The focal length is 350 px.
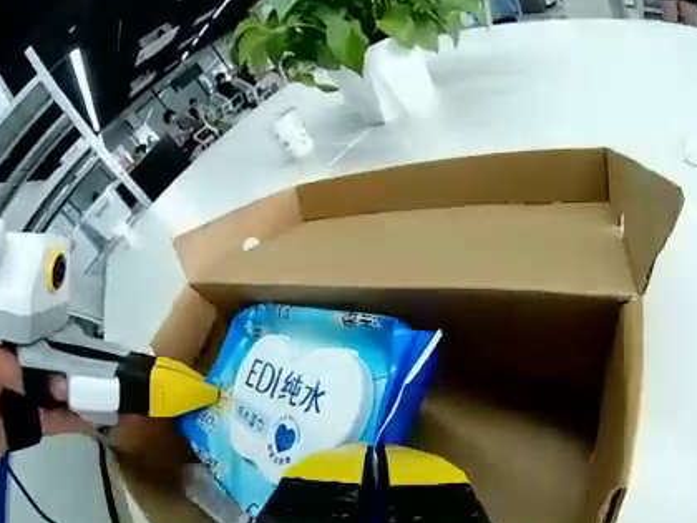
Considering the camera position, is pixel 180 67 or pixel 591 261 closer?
pixel 591 261

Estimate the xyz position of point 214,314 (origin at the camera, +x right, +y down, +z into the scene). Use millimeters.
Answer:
(-113, 44, 279)

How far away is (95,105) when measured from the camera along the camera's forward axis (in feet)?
12.806

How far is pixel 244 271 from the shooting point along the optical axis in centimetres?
24.4

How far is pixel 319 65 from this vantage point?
0.454 meters

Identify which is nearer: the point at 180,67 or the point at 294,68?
the point at 294,68

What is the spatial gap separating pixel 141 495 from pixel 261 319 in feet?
0.463

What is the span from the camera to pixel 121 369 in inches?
6.20

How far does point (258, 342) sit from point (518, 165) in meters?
0.211

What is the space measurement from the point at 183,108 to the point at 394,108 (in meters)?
5.619

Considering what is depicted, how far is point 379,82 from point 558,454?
0.496 meters

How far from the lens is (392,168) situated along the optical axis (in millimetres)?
292

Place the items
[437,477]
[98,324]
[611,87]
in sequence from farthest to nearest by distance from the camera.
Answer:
[98,324], [611,87], [437,477]

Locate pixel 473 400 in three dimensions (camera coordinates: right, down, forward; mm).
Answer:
(69, 78, 175)

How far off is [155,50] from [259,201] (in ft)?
19.471

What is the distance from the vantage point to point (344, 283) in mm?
171

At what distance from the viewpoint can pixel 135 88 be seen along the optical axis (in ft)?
14.228

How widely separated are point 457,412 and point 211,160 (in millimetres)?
1199

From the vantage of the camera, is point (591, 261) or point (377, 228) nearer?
point (591, 261)

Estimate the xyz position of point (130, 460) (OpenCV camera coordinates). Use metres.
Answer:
(-0.164, 0.142, 0.190)

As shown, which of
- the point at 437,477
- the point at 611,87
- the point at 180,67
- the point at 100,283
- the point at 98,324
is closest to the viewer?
the point at 437,477

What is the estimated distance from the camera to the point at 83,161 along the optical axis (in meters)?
1.664

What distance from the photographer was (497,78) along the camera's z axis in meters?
0.472
